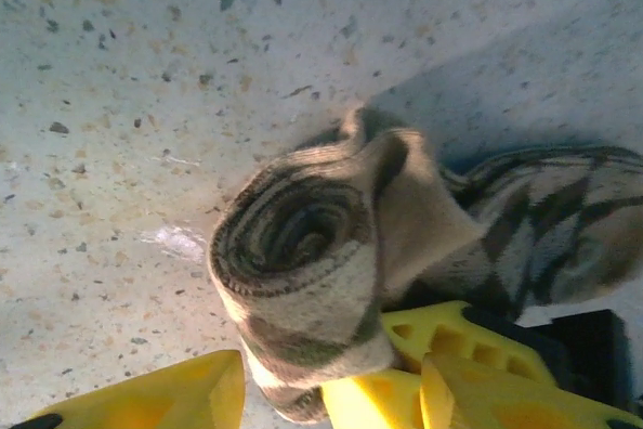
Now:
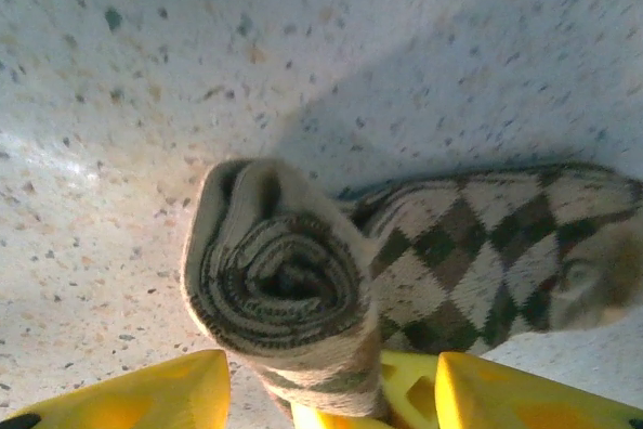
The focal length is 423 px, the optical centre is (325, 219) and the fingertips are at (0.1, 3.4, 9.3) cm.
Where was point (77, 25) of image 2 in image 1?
out of view
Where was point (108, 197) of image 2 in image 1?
[164, 189]
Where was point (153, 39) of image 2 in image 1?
[260, 25]
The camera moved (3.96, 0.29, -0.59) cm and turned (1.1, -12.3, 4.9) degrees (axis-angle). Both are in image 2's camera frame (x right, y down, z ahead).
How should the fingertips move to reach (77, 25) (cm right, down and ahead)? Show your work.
Same point in image 1: out of view, so can't triangulate
Depth: about 8.6 cm
Right of the camera = (x - centre x) * depth / focal length = (77 - 325) * 8.6 / 423 = -5.0 cm
Down from the camera = (y - centre y) * depth / focal length = (25 - 219) * 8.6 / 423 = -3.9 cm
Offset = (right, down, depth) - fingertips = (-5.0, -3.9, 8.6) - (0.1, 3.4, 9.3) = (-5.1, -7.3, -0.7) cm
Between the fingers? no
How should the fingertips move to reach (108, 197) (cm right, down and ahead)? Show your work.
Same point in image 1: (164, 189)
Lens distortion: small
With the camera's turn undone = (164, 189) rotated by (-1.1, 12.3, -4.9) degrees = (260, 208)
Shift in x = 260 - 108 = 152 px
Pixels from centre = 260 - 325 = -65 px
Depth = (focal length * move right - pixels from centre * move ahead) / shift = (423 * 3.96 - (-65) * (-0.59)) / 152 = (1675.08 - 38.35) / 152 = 1636.73 / 152 = 10.8 cm
Right of the camera = (x - centre x) * depth / focal length = (108 - 325) * 10.8 / 423 = -5.5 cm
Down from the camera = (y - centre y) * depth / focal length = (197 - 219) * 10.8 / 423 = -0.6 cm
Offset = (right, down, depth) - fingertips = (-5.5, -0.6, 10.8) - (0.1, 3.4, 9.3) = (-5.6, -4.0, 1.5) cm
Between the fingers? no
